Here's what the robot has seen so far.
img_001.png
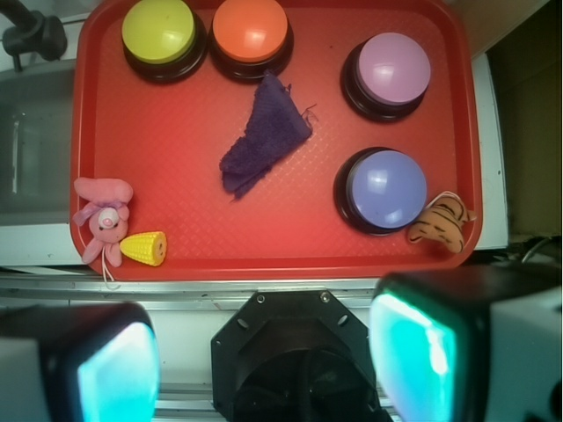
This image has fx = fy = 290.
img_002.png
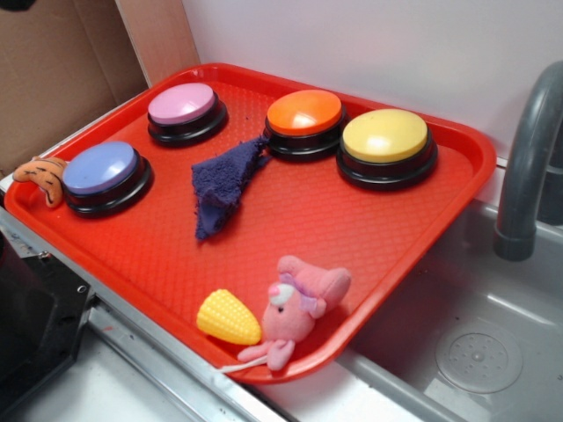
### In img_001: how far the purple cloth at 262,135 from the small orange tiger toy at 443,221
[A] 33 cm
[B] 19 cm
B

